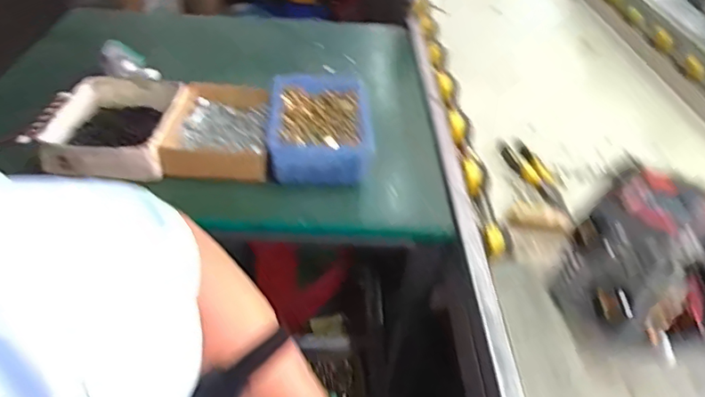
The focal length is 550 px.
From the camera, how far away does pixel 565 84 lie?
4.622 feet

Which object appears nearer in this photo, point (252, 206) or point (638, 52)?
point (252, 206)

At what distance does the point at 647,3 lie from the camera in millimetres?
1450

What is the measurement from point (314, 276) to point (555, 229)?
701 mm

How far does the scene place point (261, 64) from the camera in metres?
1.123

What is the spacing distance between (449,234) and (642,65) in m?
0.950

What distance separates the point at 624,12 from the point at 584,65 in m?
0.190

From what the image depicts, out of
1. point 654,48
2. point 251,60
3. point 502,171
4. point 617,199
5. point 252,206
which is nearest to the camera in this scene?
point 617,199

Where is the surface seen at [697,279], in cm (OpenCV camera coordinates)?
(32.7, 7.6, 52.5)

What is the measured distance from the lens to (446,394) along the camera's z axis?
1.049 m

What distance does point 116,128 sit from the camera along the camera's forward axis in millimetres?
798

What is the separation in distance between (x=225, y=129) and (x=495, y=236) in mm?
409

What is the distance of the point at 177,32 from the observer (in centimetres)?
107.8

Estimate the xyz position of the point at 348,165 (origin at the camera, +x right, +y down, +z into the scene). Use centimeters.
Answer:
(-0.5, -4.3, 70.8)

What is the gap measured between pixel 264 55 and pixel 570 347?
819 millimetres

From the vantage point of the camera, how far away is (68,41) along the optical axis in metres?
1.024

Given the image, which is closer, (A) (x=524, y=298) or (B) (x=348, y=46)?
(A) (x=524, y=298)

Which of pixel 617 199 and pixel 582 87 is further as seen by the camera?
pixel 582 87

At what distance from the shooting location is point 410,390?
110.1 centimetres

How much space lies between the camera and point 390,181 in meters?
1.363

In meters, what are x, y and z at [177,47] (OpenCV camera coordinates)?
(-0.345, -0.298, 1.091)

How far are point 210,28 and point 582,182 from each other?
749mm

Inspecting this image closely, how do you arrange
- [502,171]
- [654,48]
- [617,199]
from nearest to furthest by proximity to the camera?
[617,199] → [502,171] → [654,48]
